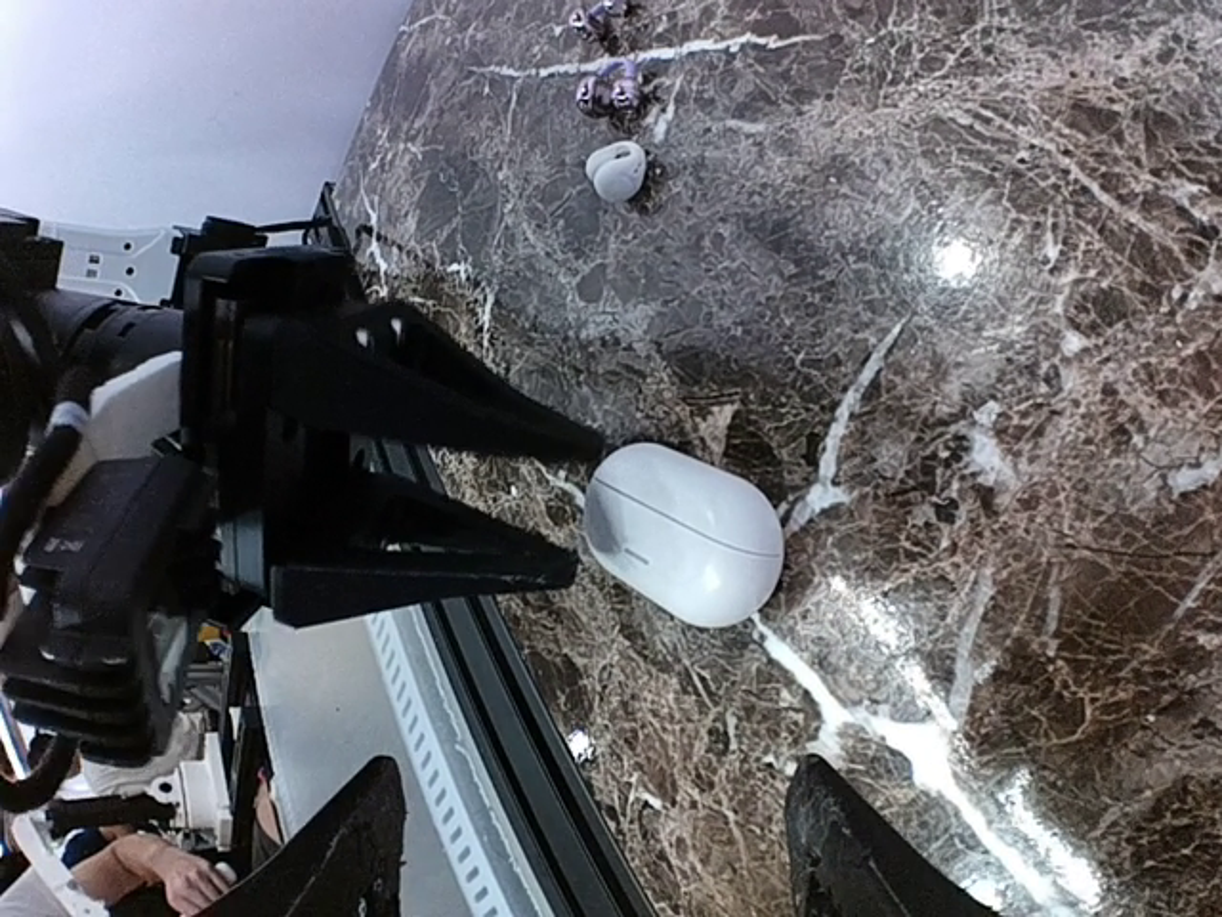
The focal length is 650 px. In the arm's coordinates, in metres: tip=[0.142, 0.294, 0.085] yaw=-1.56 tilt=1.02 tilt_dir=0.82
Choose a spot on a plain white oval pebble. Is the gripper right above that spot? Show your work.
Plain white oval pebble: at (613, 167)
Going straight down, the gripper lands at: (840, 711)
Gap right in the image ≈ -0.063 m
Gap up in the image ≈ 0.173 m
Image right, in the arm's axes = (cos(yaw), sin(yaw)) = (cos(-1.56), sin(-1.56)) = (0.011, -1.000)
Image up, in the arm's axes = (-sin(yaw), cos(yaw)) = (1.000, 0.011)
Move = gap right × image right + gap up × image up = -0.063 × (0.011, -1.000) + 0.173 × (1.000, 0.011) = (0.172, 0.065) m
New position = tip + move = (0.142, 0.294) + (0.172, 0.065) = (0.314, 0.359) m
Distance to move = √(0.172² + 0.065²) = 0.184 m
Lined up (within 0.02 m)? 0.184 ≥ 0.02, so no
